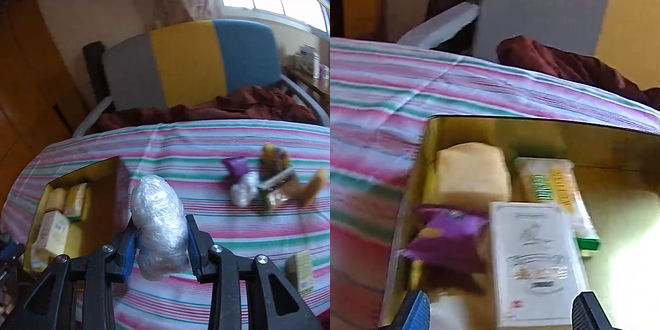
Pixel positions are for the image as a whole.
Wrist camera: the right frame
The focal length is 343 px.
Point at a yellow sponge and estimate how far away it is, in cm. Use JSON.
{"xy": [471, 172], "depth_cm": 27.6}
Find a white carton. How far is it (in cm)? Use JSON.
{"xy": [534, 270], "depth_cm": 18.9}
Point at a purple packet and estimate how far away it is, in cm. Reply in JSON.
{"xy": [445, 236], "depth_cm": 23.0}
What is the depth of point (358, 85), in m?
0.45
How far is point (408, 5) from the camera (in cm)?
120.4
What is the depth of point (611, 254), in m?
0.28
